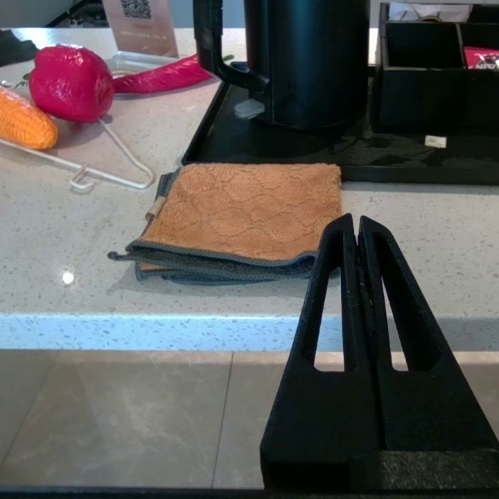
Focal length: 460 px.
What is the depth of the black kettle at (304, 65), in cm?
46.6
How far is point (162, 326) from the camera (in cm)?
29.7
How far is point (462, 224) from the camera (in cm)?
36.9
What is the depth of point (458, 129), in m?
0.483
